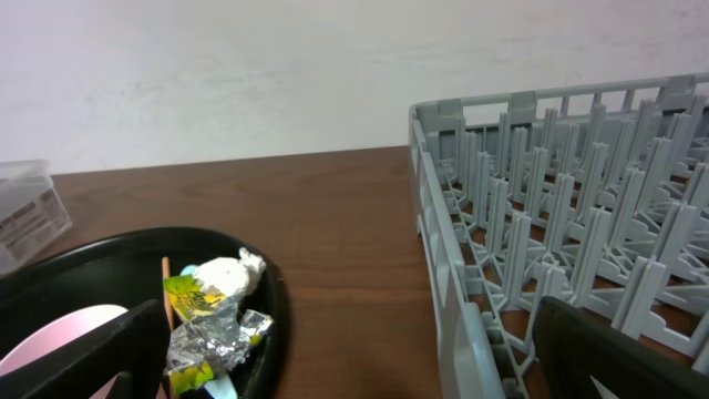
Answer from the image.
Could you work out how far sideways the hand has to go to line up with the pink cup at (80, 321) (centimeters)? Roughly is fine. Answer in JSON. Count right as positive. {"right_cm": -17}
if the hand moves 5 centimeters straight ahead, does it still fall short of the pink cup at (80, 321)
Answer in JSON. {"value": true}
